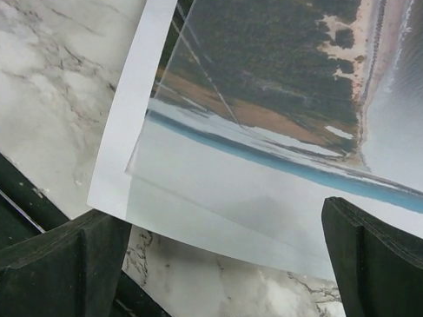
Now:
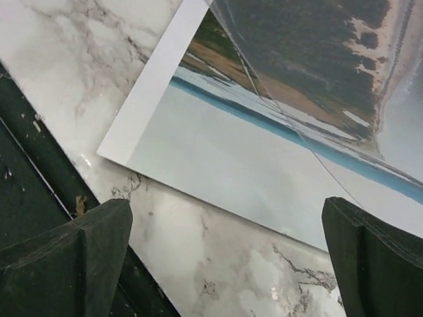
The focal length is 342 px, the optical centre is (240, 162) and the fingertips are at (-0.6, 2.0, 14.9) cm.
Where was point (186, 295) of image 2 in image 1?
out of view
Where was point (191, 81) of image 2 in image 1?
[169, 115]
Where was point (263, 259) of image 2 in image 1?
[280, 287]
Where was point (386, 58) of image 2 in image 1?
[365, 56]
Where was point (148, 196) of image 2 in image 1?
[162, 249]
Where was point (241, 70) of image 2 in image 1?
[216, 98]
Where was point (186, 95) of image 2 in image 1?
[167, 131]
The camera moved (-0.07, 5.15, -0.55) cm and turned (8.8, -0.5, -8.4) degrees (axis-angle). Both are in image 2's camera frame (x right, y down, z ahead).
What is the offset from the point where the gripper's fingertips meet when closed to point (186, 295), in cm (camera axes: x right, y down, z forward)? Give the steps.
In image 1: out of view, so can't triangulate
Depth by eye ~ 17.2 cm
Right of the camera = (x - centre x) * depth / focal length = (186 - 240) * 17.2 / 342 = -2.7 cm
Down from the camera = (y - centre y) * depth / focal length = (295 - 162) * 17.2 / 342 = 6.7 cm
From the fingertips = (right, down, depth) - fingertips = (-2.7, 6.7, 17.2) - (-0.6, 2.0, 14.9) = (-2.1, 4.7, 2.3) cm
Is that point where the fingertips would close? no
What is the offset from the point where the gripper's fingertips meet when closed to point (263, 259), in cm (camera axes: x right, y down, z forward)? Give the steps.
In image 1: (280, 287)
Lens distortion: small
With the camera's turn undone = (280, 287) rotated by (-8.8, 0.5, 8.4) degrees = (262, 356)
Shift in y = 356 - 259 = 97 px
Pixels from centre = 356 - 162 = 194 px
Depth = (focal length * move down - pixels from centre * move ahead) / shift = (342 * 5.15 - 194 * (-0.55)) / 97 = (1761.3 - (-106.7)) / 97 = 1868 / 97 = 19.3 cm
Right of the camera = (x - centre x) * depth / focal length = (263 - 240) * 19.3 / 342 = 1.3 cm
Down from the camera = (y - centre y) * depth / focal length = (259 - 162) * 19.3 / 342 = 5.5 cm
From the fingertips = (right, down, depth) - fingertips = (1.3, 5.5, 19.3) - (-0.6, 2.0, 14.9) = (1.9, 3.5, 4.4) cm
Is that point where the fingertips would close? no
